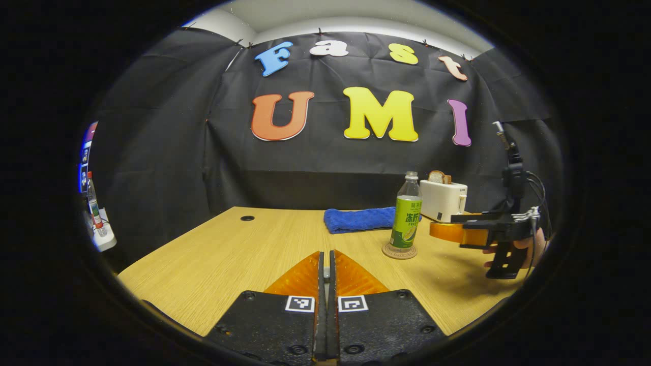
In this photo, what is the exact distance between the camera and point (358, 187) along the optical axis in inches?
25.96

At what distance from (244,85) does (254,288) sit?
3.258 ft

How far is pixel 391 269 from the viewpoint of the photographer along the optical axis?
256mm

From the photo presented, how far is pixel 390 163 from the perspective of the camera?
64.7cm

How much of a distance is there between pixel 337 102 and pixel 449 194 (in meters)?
0.624

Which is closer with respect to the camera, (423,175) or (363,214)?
(363,214)

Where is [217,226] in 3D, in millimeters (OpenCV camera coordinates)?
(-336, 141, 405)

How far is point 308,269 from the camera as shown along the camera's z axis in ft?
0.365

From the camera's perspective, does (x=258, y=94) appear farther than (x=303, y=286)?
Yes

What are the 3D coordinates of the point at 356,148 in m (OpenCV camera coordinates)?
(0.124, -0.180, 0.650)

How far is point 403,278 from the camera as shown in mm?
221

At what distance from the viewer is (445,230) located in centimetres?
18.3

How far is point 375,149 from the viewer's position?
646mm

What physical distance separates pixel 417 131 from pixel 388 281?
69.5 centimetres

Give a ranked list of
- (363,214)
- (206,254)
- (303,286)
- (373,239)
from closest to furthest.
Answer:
1. (303,286)
2. (206,254)
3. (373,239)
4. (363,214)

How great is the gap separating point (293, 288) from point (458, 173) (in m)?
0.899

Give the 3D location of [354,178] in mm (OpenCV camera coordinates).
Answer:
(116, -37, 654)

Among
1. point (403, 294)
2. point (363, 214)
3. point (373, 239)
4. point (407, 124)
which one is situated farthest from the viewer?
point (407, 124)

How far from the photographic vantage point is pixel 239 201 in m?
0.690

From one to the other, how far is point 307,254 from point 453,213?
19.44 inches

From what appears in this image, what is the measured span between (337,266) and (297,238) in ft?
0.981

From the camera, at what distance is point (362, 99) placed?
0.628 metres
